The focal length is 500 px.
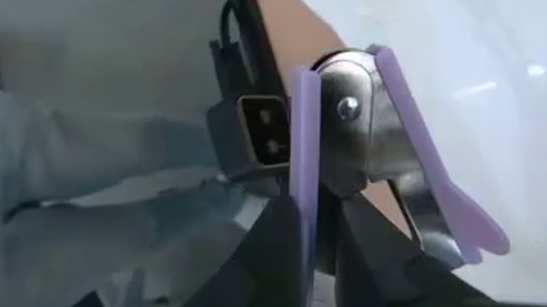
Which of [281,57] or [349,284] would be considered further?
[281,57]

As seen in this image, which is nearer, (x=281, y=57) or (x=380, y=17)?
(x=380, y=17)

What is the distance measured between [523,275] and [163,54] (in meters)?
1.414

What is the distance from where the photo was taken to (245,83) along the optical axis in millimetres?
300

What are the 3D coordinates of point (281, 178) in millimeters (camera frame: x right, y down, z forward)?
(5, 15, 306)

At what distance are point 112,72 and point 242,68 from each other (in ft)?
4.882

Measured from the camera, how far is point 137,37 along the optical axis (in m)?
1.589

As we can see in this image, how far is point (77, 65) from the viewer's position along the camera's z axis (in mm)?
1793

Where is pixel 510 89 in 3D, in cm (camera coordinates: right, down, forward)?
(11.5, -3.1, 24.2)

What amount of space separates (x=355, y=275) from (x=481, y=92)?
204mm

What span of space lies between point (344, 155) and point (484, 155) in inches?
6.39

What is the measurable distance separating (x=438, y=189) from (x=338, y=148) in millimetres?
25

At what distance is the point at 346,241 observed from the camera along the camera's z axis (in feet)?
0.270

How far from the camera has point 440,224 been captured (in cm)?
11.7

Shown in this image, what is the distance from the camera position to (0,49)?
210.1 centimetres

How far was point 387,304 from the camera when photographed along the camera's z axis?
2.47 inches

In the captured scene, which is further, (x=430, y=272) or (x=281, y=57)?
(x=281, y=57)

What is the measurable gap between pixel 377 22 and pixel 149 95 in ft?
4.553

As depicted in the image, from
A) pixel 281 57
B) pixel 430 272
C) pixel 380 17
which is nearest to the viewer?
pixel 430 272

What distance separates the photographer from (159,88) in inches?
60.85

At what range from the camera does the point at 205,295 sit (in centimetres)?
6.3

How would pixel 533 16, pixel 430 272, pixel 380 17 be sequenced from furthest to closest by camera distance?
1. pixel 380 17
2. pixel 533 16
3. pixel 430 272

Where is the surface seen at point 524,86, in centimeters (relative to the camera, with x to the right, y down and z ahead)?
(12.0, -3.2, 23.9)
